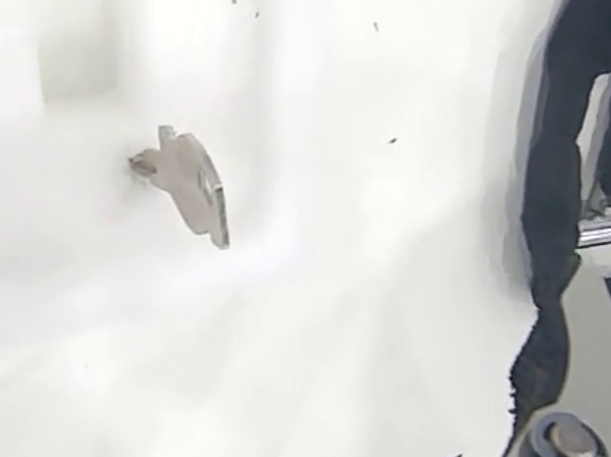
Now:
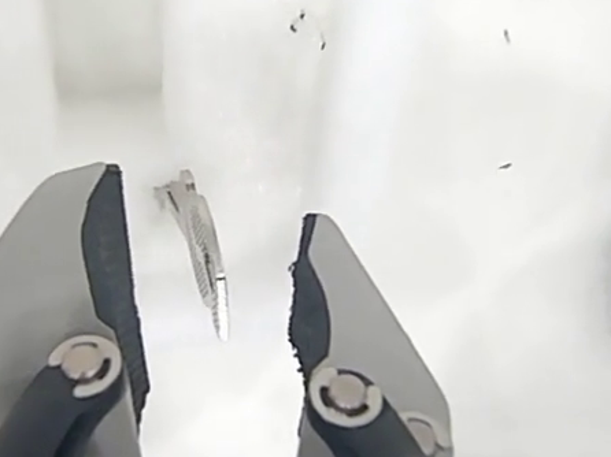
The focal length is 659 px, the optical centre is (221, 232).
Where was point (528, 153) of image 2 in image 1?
[408, 127]
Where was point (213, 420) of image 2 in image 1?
[176, 437]
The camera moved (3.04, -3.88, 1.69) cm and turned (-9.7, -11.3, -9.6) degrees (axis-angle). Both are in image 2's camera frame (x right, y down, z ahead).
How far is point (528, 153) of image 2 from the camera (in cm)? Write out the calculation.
Same point in image 1: (408, 127)
Lens distortion: small
With the camera's turn undone = (408, 127) rotated by (9.7, 11.3, 9.6) degrees = (597, 43)
Disparity in y = 43 - 153 = -110 px
Pixels from centre = 43 - 232 = -189 px
Depth = (focal length × move down - pixels from centre × move ahead) / disparity = (659 × (-3.88) - (-189) × 1.69) / (-110) = (-2556.92 - (-319.41)) / (-110) = -2237.51 / (-110) = 20.3 cm
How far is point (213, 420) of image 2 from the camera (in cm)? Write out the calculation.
Same point in image 1: (176, 437)
Lens distortion: small
With the camera's turn undone = (176, 437) rotated by (9.7, 11.3, 9.6) degrees = (282, 321)
Disparity in y = 321 - 420 = -99 px
Pixels from centre = 321 - 232 = 89 px
Depth = (focal length × move down - pixels from centre × move ahead) / disparity = (659 × (-3.88) - 89 × 1.69) / (-99) = (-2556.92 - 150.41) / (-99) = -2707.33 / (-99) = 27.3 cm
